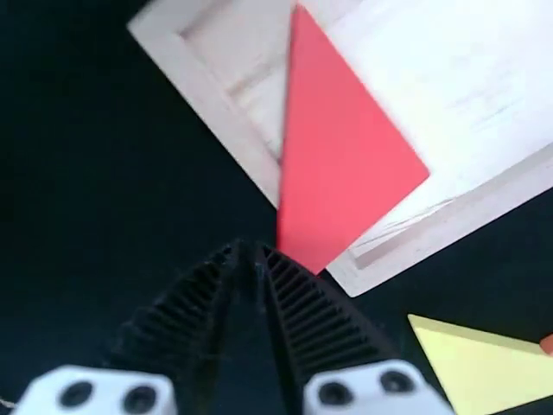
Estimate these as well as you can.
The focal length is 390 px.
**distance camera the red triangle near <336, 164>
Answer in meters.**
0.137 meters

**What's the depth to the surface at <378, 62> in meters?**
0.128 meters

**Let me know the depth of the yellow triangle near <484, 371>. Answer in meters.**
0.182 meters

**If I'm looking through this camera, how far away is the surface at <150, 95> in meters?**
0.130 meters

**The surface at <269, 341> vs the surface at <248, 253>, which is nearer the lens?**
The surface at <248, 253>

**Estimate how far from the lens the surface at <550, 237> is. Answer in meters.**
0.158 meters

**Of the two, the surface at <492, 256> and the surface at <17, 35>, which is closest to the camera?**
The surface at <17, 35>

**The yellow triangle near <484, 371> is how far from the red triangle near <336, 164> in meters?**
0.127 meters

